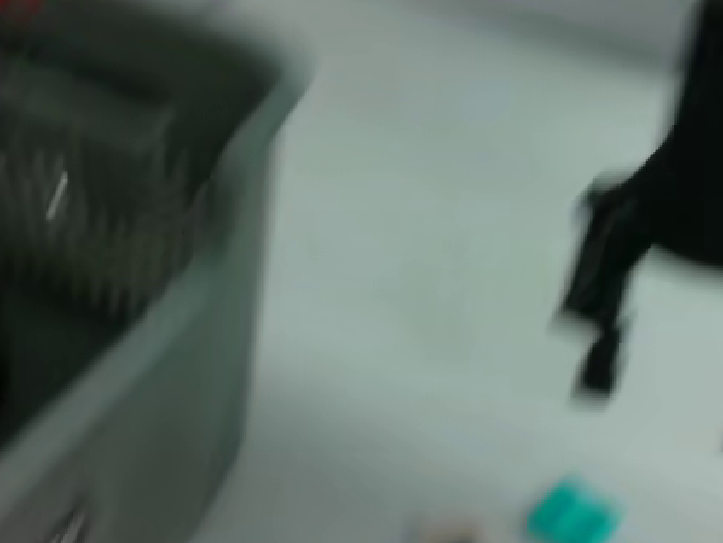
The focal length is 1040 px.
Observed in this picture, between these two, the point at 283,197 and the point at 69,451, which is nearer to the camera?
the point at 69,451

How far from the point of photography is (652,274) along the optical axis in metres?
0.587

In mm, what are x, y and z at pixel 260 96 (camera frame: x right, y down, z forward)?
(-36, -62, 374)

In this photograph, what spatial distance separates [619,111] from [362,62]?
181 millimetres

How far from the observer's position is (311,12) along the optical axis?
2.541 feet

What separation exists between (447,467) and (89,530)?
0.192 metres

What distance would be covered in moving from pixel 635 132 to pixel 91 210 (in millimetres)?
394

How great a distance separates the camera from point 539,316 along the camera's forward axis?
0.546 m

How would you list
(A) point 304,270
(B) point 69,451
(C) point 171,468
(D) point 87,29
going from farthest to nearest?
(A) point 304,270 > (D) point 87,29 > (C) point 171,468 > (B) point 69,451

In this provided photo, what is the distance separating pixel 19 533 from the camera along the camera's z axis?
0.884ft

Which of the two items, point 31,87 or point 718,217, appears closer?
point 718,217

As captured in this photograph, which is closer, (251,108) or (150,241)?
(251,108)

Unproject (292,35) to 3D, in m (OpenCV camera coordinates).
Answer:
(-0.048, -0.166, 0.746)

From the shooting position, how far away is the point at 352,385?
1.607 ft

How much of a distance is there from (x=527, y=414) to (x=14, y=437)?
9.07 inches

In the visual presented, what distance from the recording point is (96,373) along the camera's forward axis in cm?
27.2

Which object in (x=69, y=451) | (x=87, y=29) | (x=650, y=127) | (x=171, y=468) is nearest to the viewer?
(x=69, y=451)

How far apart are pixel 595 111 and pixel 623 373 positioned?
0.257m

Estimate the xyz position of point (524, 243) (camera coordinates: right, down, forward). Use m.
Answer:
(0.093, -0.016, 0.594)

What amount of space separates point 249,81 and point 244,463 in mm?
166

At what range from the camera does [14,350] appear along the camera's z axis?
18.62 inches

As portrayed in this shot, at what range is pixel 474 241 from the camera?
1.934 feet

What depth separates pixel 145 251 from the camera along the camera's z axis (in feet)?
1.517
